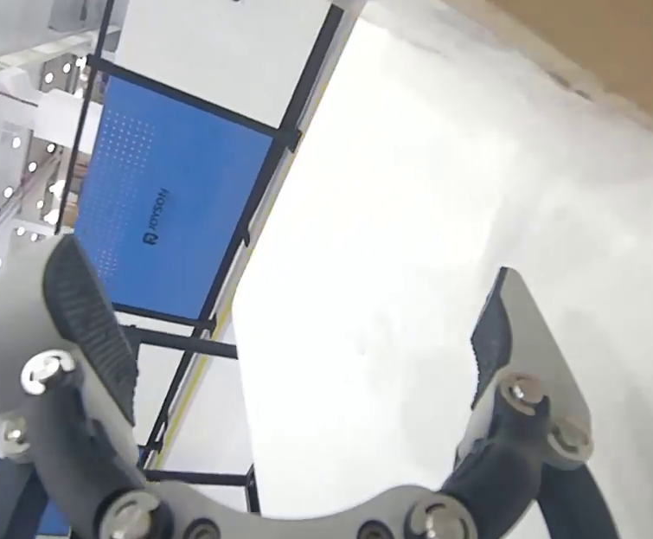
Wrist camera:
- How far is the spot at (146, 125) from me, looking through this camera?
- 2.09 meters
- Is the spot at (155, 381) out past 5 meters from the camera?
- No
- What depth would a depth sensor at the camera report for the spot at (84, 160)?
- 2.16 meters
- Work out how far the spot at (222, 66) is from the camera's viewpoint.
- 2.06 meters
